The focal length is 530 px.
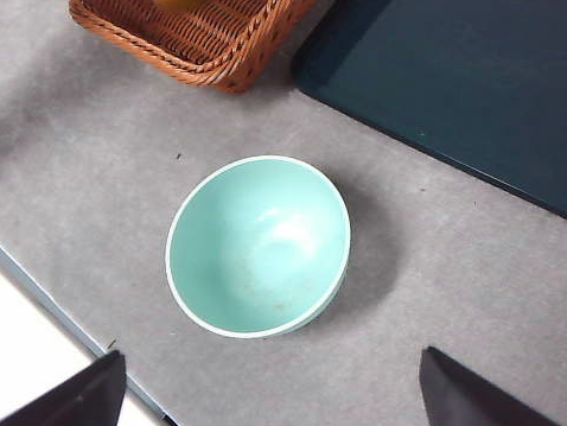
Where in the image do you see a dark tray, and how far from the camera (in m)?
(488, 75), 0.387 m

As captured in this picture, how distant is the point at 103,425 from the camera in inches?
4.17

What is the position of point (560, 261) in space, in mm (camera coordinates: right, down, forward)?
(167, 30, 327)

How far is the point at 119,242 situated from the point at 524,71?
32.4 centimetres

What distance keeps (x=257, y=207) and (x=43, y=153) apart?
230mm

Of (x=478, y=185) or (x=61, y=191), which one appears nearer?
(x=478, y=185)

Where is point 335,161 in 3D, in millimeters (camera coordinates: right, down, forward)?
(38, -38, 399)

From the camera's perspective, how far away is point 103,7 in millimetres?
481

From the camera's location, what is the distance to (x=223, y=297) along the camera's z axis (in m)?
0.367

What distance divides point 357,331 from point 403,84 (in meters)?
0.186

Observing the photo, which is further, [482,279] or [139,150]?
[139,150]

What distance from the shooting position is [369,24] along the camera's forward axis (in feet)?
1.430

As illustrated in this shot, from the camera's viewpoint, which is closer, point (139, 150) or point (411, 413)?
point (411, 413)

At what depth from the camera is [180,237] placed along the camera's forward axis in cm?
35.8

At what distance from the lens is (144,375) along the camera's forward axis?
372 mm

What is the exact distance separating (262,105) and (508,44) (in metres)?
0.185

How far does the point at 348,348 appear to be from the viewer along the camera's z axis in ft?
1.119

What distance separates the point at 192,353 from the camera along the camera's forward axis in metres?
0.369
